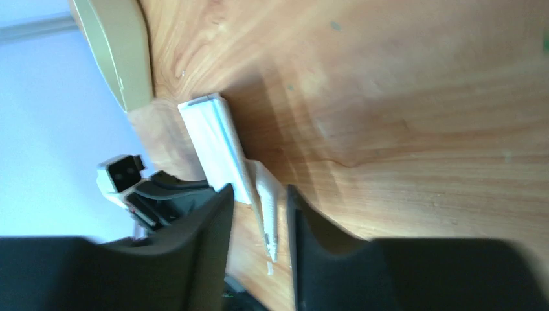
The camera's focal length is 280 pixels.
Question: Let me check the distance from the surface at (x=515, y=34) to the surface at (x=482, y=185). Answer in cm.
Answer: 4.9 centimetres.

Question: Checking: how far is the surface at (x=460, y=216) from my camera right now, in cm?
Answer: 10.6 centimetres.

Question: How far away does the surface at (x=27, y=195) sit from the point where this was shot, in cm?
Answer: 67.9 centimetres.

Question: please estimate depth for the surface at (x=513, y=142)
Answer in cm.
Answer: 8.2 centimetres.

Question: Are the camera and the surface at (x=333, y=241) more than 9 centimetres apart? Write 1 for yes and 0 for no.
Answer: 0

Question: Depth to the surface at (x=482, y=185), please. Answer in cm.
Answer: 9.5 centimetres.

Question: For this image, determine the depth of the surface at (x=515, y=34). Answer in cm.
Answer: 7.1 centimetres.

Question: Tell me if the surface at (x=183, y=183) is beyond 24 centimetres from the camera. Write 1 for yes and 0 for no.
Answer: 1

